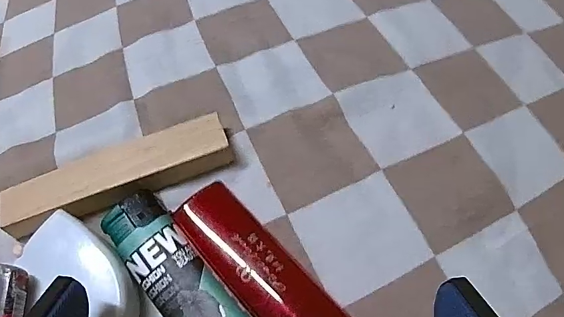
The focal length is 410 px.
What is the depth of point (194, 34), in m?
0.193
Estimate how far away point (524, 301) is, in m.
0.118
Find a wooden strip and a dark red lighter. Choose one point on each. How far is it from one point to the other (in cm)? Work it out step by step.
Wooden strip: at (194, 147), depth ~ 14.8 cm
Dark red lighter: at (253, 265), depth ~ 12.9 cm
Gap across the image ~ 4.4 cm
Depth gap = 14.8 - 12.9 = 1.9 cm
Straight-line distance = sqrt(gap across the image**2 + depth gap**2) = sqrt(4.4**2 + 1.9**2) = 4.8 cm
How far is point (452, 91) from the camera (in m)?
0.163
